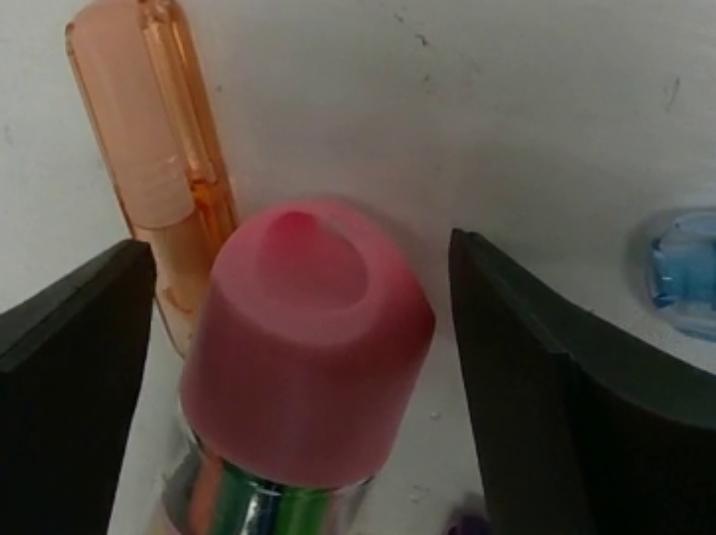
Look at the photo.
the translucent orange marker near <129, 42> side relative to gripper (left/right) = Left
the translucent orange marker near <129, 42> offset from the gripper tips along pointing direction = 0.04 m
